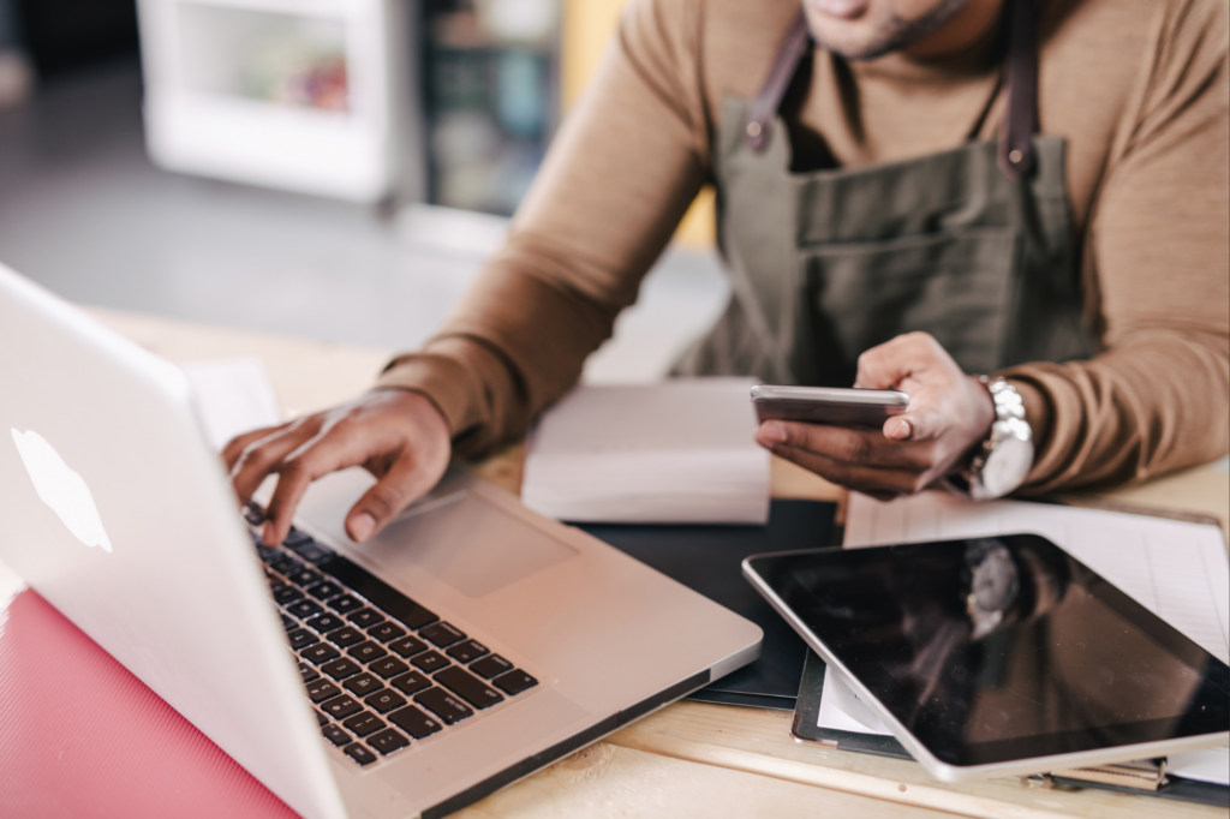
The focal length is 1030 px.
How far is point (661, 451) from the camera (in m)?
0.763
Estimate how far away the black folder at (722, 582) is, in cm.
70.7
